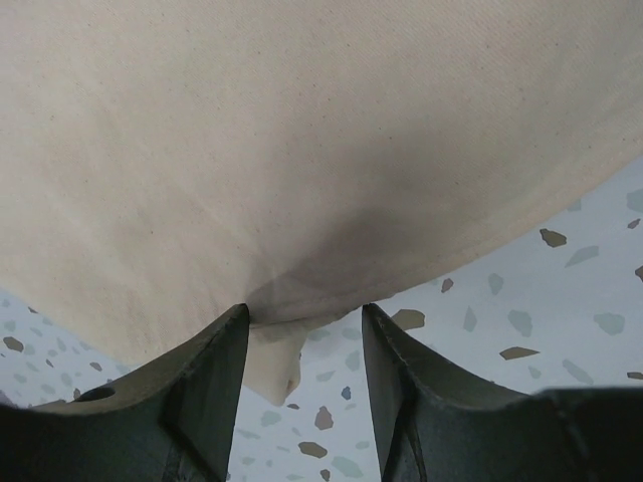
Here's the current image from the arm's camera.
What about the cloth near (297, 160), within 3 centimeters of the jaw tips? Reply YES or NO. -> NO.
